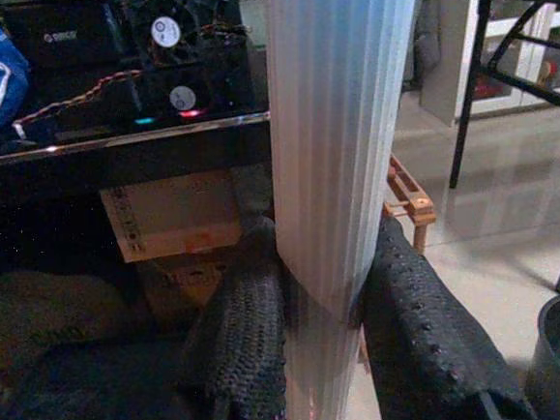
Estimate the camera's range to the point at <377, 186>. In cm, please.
The depth is 7.0 cm.

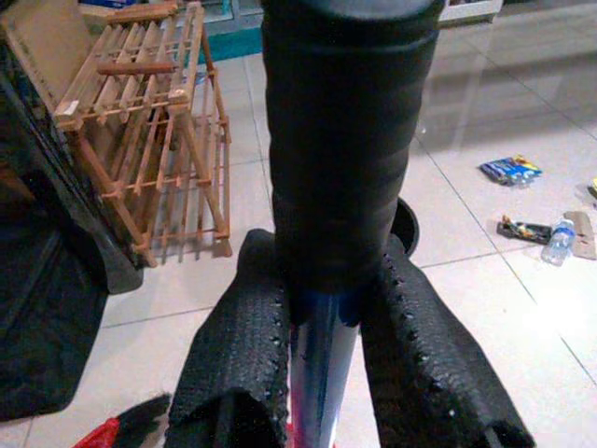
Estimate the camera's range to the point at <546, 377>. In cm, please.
The depth is 72.0 cm.

